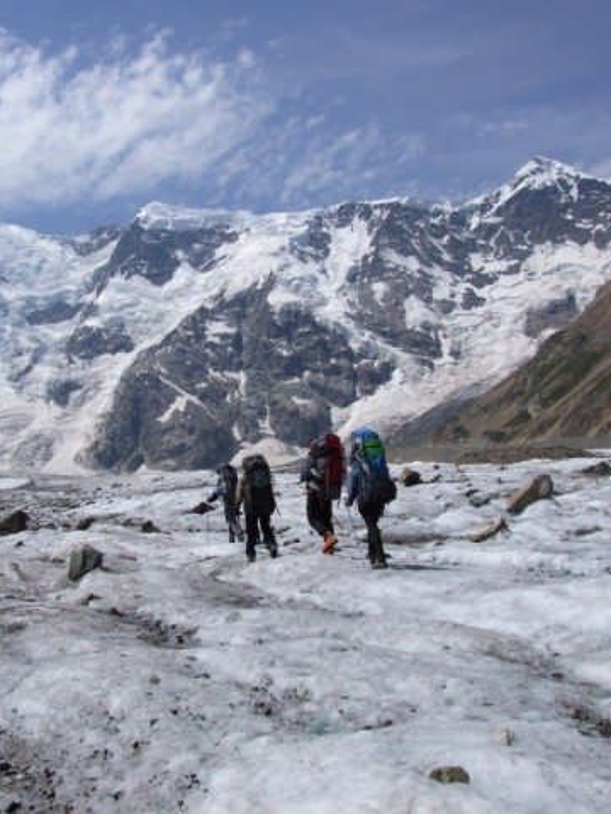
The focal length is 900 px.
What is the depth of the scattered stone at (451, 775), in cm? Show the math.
Endpoints: (428, 774), (469, 774)
Actual span ≈ 33.8 cm
Span in pixels = 469 − 428 = 41 px
Depth = focal length × actual span / span in pixels = 900 × 33.8 / 41 = 742.0 cm
